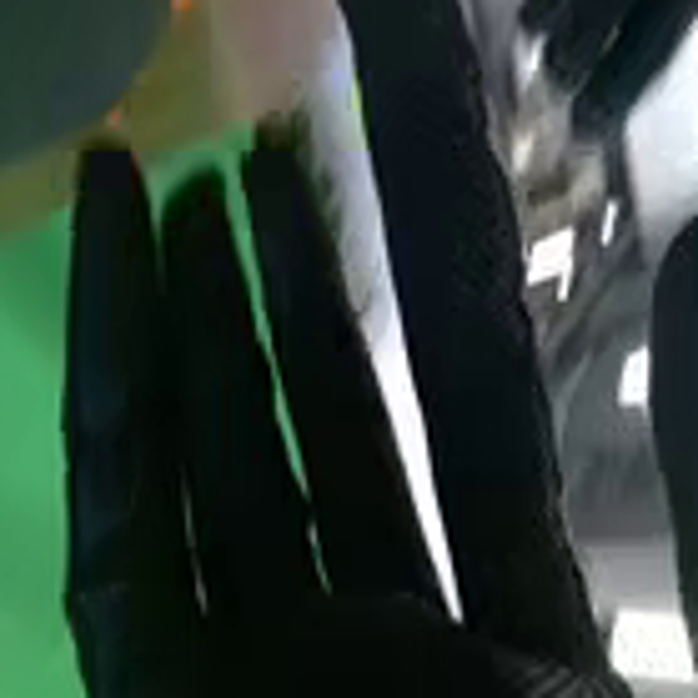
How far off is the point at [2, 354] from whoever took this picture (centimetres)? 121cm
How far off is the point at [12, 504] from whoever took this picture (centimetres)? 120cm
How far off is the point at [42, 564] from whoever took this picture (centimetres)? 124cm
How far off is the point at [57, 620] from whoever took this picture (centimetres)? 125cm
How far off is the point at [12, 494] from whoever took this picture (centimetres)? 120cm
